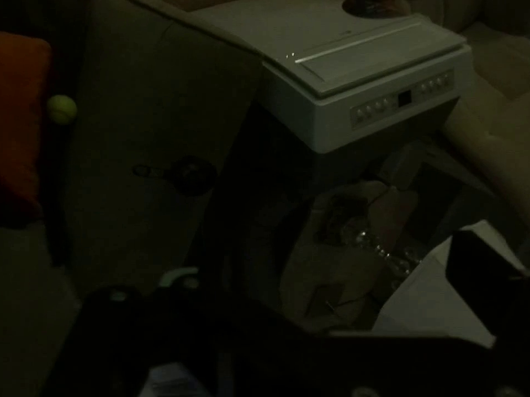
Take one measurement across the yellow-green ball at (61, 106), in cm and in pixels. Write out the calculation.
True span ≈ 6.2 cm
Edges: (61, 95), (61, 124)
Apparent span = 124 − 95 = 29 px
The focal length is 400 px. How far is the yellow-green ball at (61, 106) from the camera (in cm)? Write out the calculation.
Distance = focal length × true span / apparent span = 400 × 6.2 / 29 = 85.5 cm
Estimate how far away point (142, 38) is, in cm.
75.4
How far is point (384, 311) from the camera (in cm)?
99.5
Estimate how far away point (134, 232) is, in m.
0.857
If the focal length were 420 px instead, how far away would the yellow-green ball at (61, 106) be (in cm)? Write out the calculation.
Distance = focal length × true span / apparent span = 420 × 6.2 / 29 = 89.8 cm
